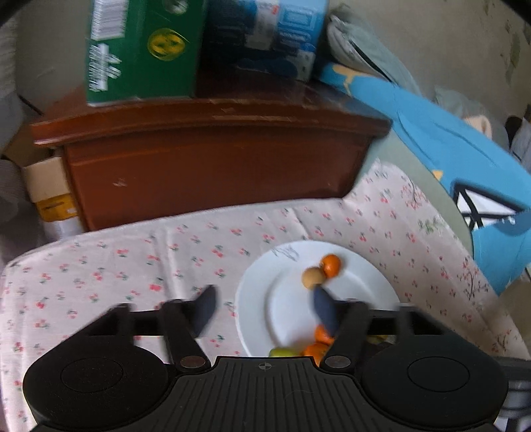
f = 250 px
Query: where is the cardboard box seen at (142, 50) relative to the orange seen at (331, 263) in camera left/right, up/down, forward/back terms?
[1] right: 7.4 inches, down: 8.0 inches, back: 4.8 inches
[2] left: 7.4 inches, up: 8.0 inches, back: 4.8 inches
[3] right: 7.4 inches, up: 8.0 inches, back: 4.8 inches
[4] left: 7.4 inches, down: 8.0 inches, back: 4.8 inches
Result: 2
Query: To place the white plate seen at (275, 314) at the cardboard box seen at (142, 50), which direction across the image would it travel, left or right?
[1] right
[2] left
Result: 2
Query: Does the orange seen at (331, 263) stay within the width that fits between gripper fingers opened to 0.4 inches?
[1] Yes
[2] No
Result: 2
Query: to bring the cardboard box seen at (142, 50) to the white plate seen at (275, 314), closer to camera or farther from camera?
[1] closer
[2] farther
Result: 2
Query: Which vertical direction in the image is the white plate seen at (275, 314) from the cardboard box seen at (142, 50)? Choose up or down.
[1] down
[2] up
Result: 1
